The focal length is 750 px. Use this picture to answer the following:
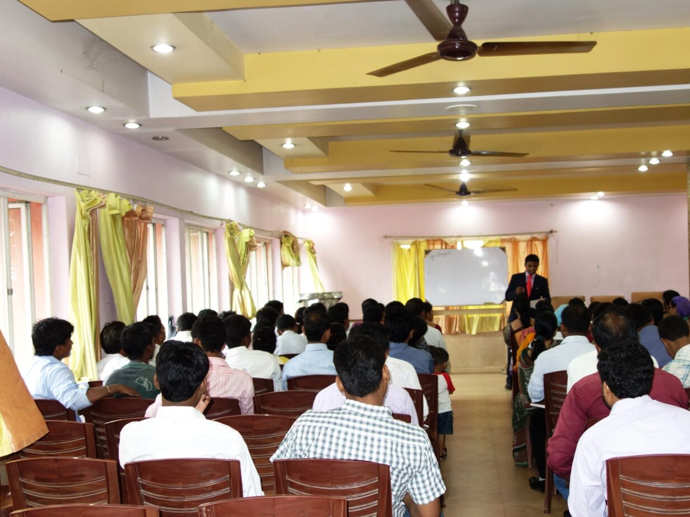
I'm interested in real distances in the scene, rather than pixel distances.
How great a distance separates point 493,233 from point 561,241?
47.3 inches

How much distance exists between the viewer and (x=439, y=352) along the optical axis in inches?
228

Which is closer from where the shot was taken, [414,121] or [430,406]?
[430,406]

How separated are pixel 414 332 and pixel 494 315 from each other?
7.02 m

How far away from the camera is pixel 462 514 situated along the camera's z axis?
4242 mm

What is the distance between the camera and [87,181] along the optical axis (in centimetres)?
610

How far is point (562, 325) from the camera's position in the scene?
479 cm

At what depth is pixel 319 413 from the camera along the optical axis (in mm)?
2350

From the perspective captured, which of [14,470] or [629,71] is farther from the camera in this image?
[629,71]

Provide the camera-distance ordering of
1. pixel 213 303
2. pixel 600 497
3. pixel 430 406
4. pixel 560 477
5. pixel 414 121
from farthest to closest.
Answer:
pixel 213 303, pixel 414 121, pixel 430 406, pixel 560 477, pixel 600 497

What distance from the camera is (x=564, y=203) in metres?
13.0

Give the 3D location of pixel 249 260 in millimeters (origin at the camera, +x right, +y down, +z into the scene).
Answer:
(-1363, 32, 10803)

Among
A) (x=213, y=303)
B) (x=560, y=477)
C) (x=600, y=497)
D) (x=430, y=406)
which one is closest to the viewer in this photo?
(x=600, y=497)

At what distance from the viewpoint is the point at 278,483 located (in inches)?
86.4

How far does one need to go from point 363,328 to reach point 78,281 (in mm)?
2636

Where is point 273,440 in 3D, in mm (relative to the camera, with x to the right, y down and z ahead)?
(-282, 729, 3014)

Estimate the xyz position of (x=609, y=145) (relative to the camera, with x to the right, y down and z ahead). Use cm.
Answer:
(297, -127, 818)

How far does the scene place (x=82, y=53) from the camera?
4868mm

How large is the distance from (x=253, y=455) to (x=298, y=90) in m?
3.00

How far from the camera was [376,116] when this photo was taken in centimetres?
609

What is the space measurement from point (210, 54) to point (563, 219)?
9520 mm

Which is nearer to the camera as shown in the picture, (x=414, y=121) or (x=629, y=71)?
(x=629, y=71)

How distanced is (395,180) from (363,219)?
3.38 meters
